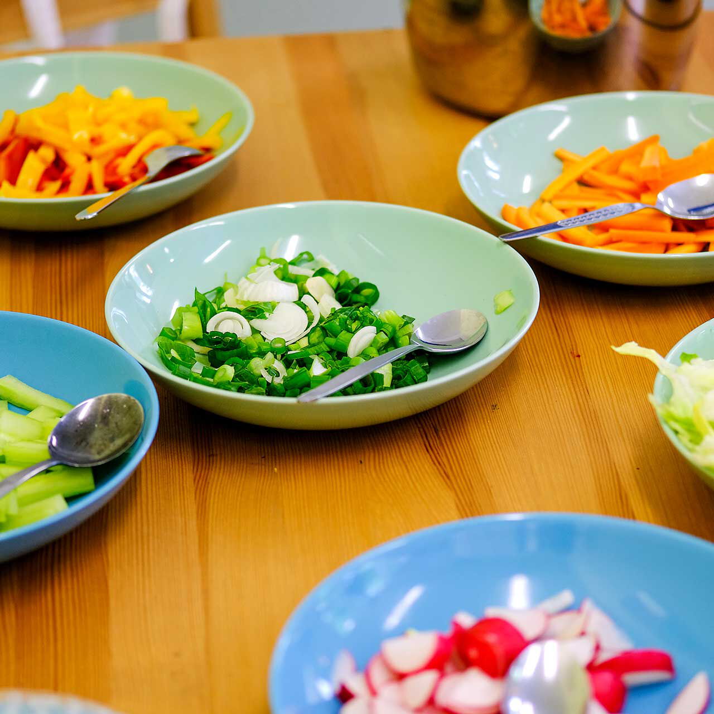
### If I'm looking through this camera, how far away is the white onion slice at (283,323)?
1. 110 centimetres 2. 68 centimetres
2.

### Does the spoon handle at (577,221) appear deeper in the image than the chopped celery stick at (55,485)?
1. No 2. Yes
2.

### The red radish slice at (640,667) is it farther from camera than the light green bowl at (358,247)?
1. Yes 2. No
2.

### If I drew a straight line from the light green bowl at (358,247) to the metal spoon at (422,339), how long would it be?
1. 12 centimetres 2. 21 centimetres
1.

### What's the camera depth reading for the metal spoon at (422,339)?
1. 106 centimetres 2. 42 centimetres 3. 67 centimetres
3.

